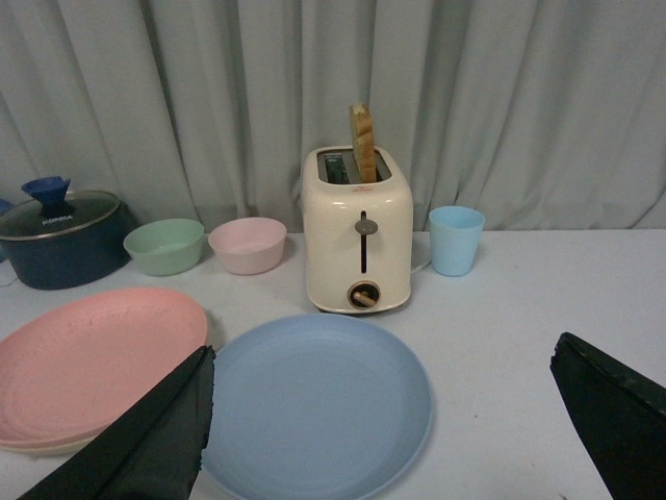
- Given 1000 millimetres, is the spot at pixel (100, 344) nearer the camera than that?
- Yes.
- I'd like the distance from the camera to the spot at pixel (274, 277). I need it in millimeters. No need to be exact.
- 610 millimetres.
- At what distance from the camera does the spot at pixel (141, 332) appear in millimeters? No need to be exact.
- 497 millimetres.
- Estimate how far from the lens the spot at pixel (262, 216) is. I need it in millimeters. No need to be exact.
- 694 millimetres.
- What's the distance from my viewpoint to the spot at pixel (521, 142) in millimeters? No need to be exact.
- 610 millimetres.
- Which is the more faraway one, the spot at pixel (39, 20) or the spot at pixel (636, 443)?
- The spot at pixel (39, 20).
